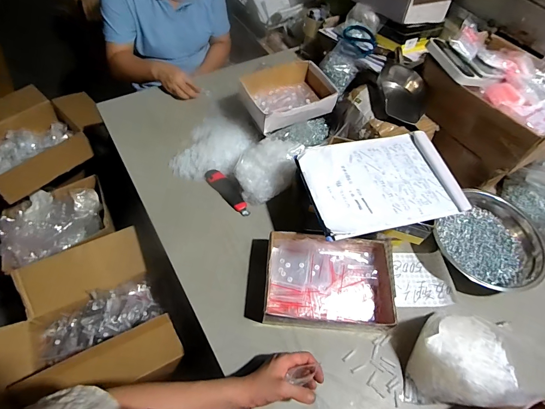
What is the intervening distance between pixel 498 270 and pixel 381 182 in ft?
1.17

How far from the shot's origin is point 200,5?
3.605 feet

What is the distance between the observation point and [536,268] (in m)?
0.69

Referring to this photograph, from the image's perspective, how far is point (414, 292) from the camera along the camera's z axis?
0.70 meters

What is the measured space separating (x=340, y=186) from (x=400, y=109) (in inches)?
13.19

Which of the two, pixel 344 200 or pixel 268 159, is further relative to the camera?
pixel 268 159

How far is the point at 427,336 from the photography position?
0.58m

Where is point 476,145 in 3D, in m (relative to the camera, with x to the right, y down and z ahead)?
(0.485, -0.141, 0.753)

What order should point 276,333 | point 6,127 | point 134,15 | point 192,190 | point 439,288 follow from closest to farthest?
point 276,333, point 439,288, point 192,190, point 134,15, point 6,127

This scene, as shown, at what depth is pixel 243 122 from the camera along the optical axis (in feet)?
2.88

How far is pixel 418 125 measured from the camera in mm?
747

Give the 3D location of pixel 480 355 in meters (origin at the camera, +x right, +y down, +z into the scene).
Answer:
(0.368, 0.266, 0.559)

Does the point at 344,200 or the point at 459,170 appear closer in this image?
the point at 344,200

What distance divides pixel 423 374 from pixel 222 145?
2.176 feet

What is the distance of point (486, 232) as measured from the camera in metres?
0.77

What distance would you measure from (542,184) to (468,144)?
0.688 ft

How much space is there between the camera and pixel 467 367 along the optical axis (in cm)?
53.2

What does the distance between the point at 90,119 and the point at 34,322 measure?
77.3 centimetres

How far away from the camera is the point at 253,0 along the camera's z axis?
1230 millimetres

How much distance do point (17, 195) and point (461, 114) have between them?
1.26m

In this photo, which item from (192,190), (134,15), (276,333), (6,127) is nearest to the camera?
(276,333)

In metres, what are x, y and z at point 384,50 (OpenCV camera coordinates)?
(0.322, -0.441, 0.909)
